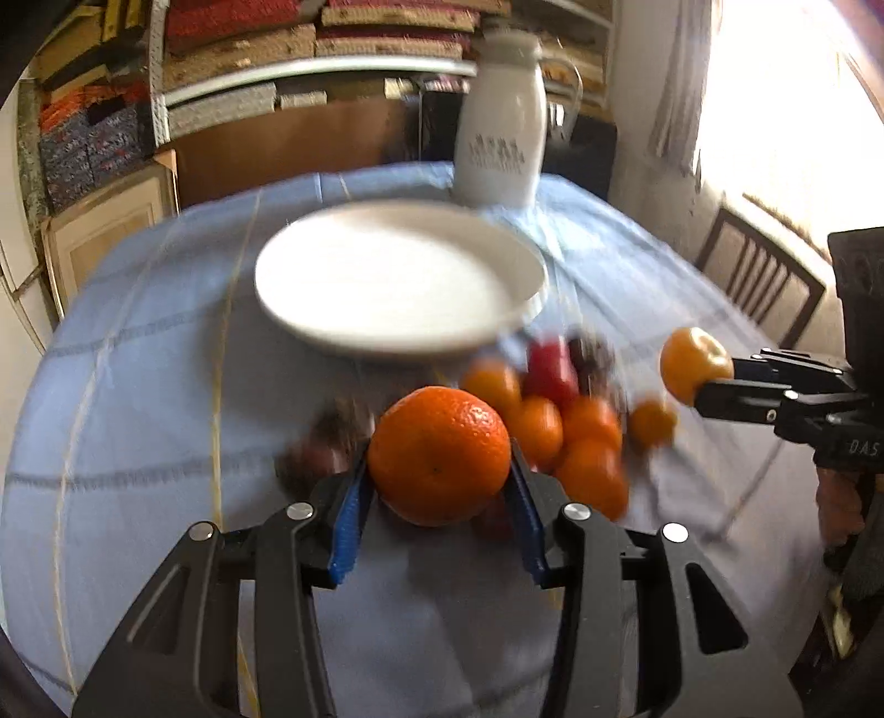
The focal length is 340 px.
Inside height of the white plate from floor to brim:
3.2 cm
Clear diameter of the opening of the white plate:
23.8 cm
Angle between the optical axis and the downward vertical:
45 deg
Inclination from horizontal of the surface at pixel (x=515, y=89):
79 deg
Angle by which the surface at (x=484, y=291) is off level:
2 deg
